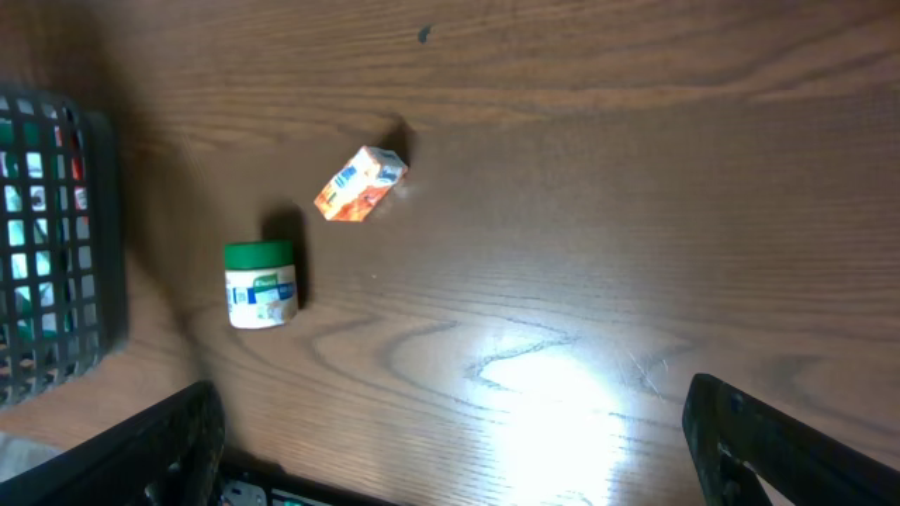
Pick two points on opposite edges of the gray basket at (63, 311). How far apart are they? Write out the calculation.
Actual size ≈ 34.4 cm
Edge pixels: (63, 97), (63, 381)
Size in the image = 381 - 97 = 284 px
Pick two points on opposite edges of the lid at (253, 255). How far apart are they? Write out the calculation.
Actual size ≈ 6.4 cm
Edge pixels: (224, 257), (291, 253)
Size in the image = sqrt((291 - 224)^2 + (257 - 253)^2) = 67 px
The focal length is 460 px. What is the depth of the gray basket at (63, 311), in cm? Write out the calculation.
Distance = focal length * actual size / size in the image = 460 * 34.4 / 284 = 55.7 cm
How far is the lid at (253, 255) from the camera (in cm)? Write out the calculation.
Distance = focal length * actual size / size in the image = 460 * 6.4 / 67 = 43.9 cm
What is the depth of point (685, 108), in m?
0.335
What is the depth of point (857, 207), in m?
0.302
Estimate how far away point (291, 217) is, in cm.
48.8
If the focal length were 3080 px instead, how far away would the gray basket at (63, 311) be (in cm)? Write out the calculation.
Distance = focal length * actual size / size in the image = 3080 * 34.4 / 284 = 373.1 cm
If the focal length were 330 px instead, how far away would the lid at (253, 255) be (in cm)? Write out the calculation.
Distance = focal length * actual size / size in the image = 330 * 6.4 / 67 = 31.5 cm
